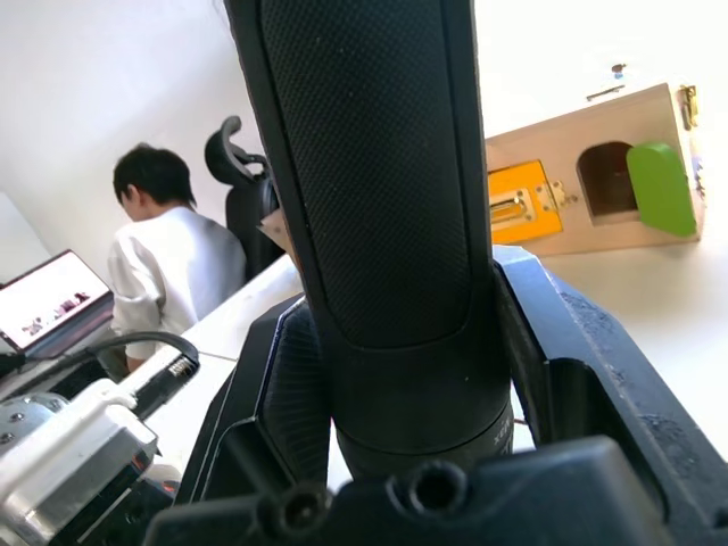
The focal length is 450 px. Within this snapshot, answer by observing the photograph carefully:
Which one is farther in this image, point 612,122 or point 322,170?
point 612,122

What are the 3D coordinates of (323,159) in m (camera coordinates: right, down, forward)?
(-0.006, -0.015, 0.060)

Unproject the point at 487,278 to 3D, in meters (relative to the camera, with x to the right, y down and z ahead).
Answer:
(0.020, 0.001, 0.071)

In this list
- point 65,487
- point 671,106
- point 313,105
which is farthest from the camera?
point 671,106

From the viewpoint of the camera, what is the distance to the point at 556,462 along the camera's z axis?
0.150 ft

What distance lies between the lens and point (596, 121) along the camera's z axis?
1.031 feet

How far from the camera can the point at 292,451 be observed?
0.065 metres

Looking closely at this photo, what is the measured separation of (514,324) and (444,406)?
0.023 m

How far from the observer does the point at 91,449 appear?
12.9 cm

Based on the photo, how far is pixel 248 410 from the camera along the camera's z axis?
61mm

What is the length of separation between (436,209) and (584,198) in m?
0.332

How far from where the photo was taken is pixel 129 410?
0.499ft

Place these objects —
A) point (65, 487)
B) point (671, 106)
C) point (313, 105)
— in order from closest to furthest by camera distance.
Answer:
point (313, 105)
point (65, 487)
point (671, 106)

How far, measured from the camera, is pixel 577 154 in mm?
332

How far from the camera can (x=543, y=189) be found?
0.358 metres

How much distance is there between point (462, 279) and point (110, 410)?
0.124m

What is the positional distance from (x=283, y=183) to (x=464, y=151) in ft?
0.085

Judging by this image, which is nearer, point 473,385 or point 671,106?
point 473,385

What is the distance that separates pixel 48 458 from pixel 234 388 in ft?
0.311

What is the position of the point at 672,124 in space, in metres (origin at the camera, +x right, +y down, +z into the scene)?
(0.205, -0.096, 0.292)

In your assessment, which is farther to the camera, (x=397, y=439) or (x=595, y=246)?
(x=595, y=246)

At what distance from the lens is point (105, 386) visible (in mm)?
143

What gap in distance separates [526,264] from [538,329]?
17 mm
